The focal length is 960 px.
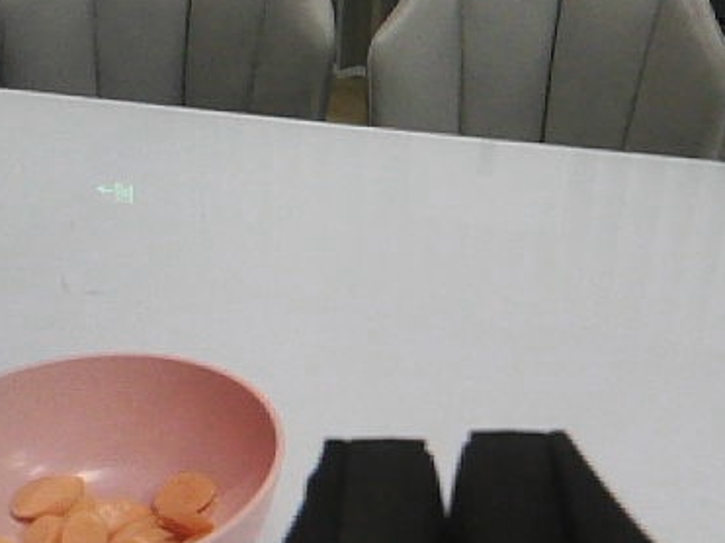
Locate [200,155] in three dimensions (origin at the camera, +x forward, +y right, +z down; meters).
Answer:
(0.817, -0.136, -0.098)

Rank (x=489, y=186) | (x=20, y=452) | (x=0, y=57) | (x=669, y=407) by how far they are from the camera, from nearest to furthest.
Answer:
(x=20, y=452) < (x=669, y=407) < (x=489, y=186) < (x=0, y=57)

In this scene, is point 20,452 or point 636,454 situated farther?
point 636,454

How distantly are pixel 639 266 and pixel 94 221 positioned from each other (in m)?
0.375

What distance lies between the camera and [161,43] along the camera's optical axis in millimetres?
1423

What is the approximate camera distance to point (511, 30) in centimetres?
128.8

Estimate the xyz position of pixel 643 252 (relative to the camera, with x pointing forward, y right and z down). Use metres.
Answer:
(0.667, 0.198, -0.013)

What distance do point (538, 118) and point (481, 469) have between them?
4.098ft

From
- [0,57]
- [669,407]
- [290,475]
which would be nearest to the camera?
[290,475]

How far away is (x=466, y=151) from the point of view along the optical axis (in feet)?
2.816

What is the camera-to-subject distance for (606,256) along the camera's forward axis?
0.658 metres

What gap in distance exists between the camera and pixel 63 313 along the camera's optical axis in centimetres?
55.5

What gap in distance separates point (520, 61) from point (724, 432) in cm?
90.5

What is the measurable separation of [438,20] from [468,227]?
0.640 m

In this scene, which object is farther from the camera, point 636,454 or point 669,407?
point 669,407

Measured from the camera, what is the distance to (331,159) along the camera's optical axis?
0.822 metres

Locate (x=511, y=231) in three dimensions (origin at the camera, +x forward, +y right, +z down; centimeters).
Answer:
(69.5, 10.8, -2.9)

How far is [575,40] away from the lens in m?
1.275

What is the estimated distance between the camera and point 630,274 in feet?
2.075

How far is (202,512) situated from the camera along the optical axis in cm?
38.0

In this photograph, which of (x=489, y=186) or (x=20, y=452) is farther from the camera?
(x=489, y=186)

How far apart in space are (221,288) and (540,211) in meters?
0.267

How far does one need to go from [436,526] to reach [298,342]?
440 millimetres
